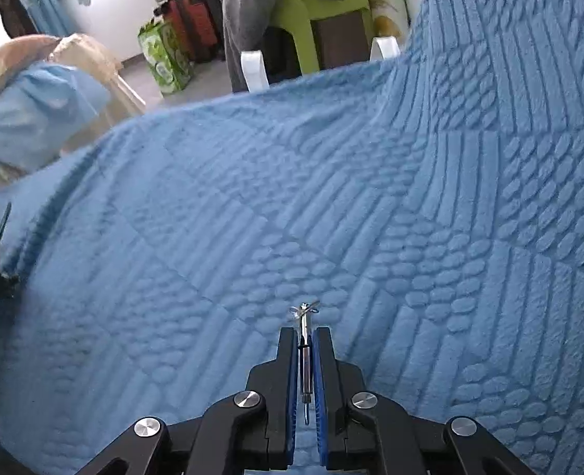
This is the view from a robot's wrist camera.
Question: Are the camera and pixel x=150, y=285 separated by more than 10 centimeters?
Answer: yes

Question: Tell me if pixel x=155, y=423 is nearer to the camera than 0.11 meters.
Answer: yes

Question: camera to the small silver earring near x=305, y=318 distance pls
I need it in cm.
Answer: The camera is separated from the small silver earring near x=305, y=318 by 13.2 centimeters.

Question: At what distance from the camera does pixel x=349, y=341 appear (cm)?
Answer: Pixel x=349, y=341 appears at a camera distance of 14.4 centimeters.

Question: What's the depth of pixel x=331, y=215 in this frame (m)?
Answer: The camera is separated from pixel x=331, y=215 by 0.191 meters.

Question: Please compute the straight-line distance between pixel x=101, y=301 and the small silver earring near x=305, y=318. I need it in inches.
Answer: The segment joining pixel x=101, y=301 and the small silver earring near x=305, y=318 has a length of 5.6 inches.

